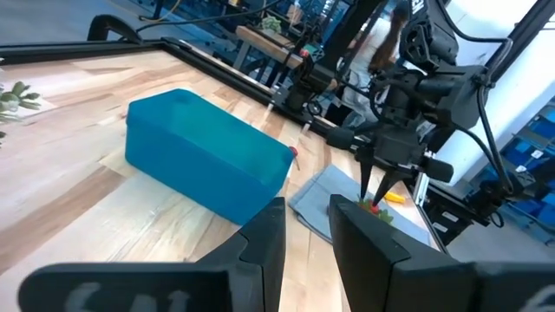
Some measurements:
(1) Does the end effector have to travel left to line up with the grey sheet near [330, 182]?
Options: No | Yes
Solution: No
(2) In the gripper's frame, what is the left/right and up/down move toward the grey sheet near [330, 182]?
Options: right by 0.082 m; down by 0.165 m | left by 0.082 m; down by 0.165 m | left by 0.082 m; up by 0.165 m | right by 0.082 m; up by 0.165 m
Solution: right by 0.082 m; down by 0.165 m
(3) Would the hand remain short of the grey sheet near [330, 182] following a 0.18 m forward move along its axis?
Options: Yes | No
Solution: Yes
